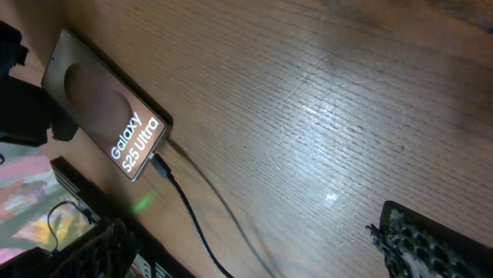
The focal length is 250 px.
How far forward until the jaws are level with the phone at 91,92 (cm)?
18.3
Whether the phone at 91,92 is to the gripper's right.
no
